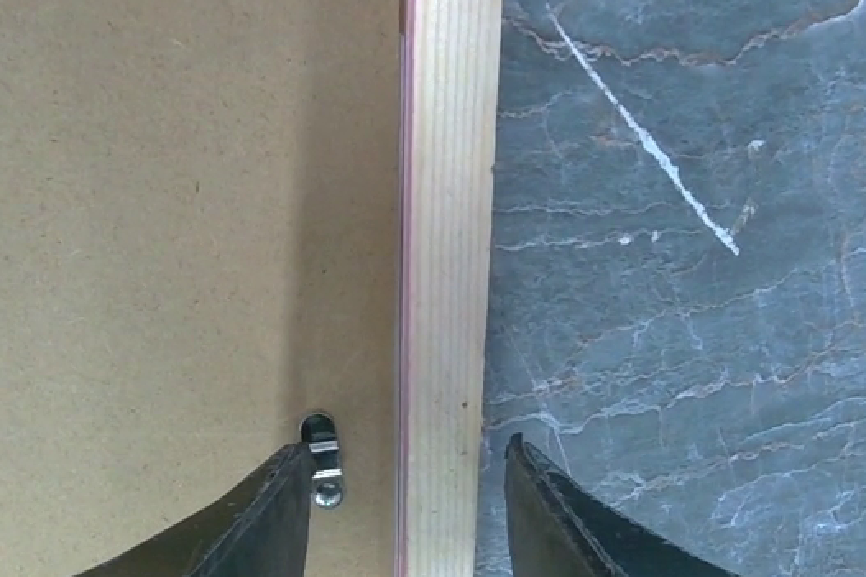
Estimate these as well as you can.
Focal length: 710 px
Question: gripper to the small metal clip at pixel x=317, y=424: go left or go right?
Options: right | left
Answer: left

